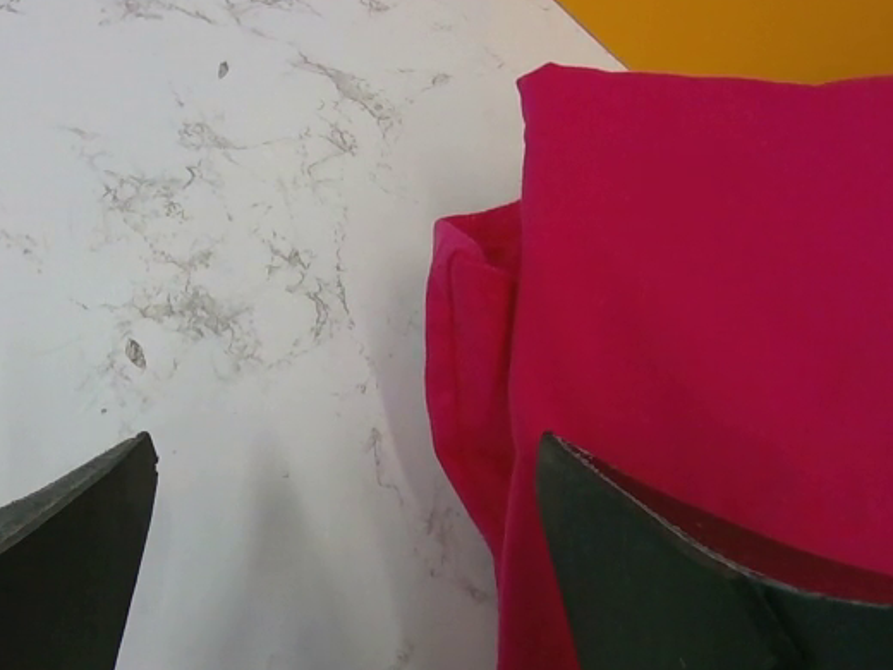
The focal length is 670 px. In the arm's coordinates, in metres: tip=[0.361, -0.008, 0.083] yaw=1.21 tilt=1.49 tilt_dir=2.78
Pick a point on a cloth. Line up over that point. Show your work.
Cloth: at (684, 306)
Where the gripper would land: (332, 562)
Error right in the picture ≈ 0.083 m
Error up in the picture ≈ 0.038 m
Picture right, in the arm's axes = (cos(yaw), sin(yaw)) = (cos(1.21), sin(1.21)) = (0.353, 0.936)
Picture up, in the arm's axes = (-sin(yaw), cos(yaw)) = (-0.936, 0.353)
Move = error right * picture right + error up * picture up = 0.083 * (0.353, 0.936) + 0.038 * (-0.936, 0.353) = (-0.006, 0.091) m
Goal = tip + move = (0.361, -0.008) + (-0.006, 0.091) = (0.355, 0.083) m
Distance to move = sqrt((-0.006)^2 + 0.091^2) = 0.091 m
Lined up already (within 0.02 m)? 0.091 >= 0.02, so no
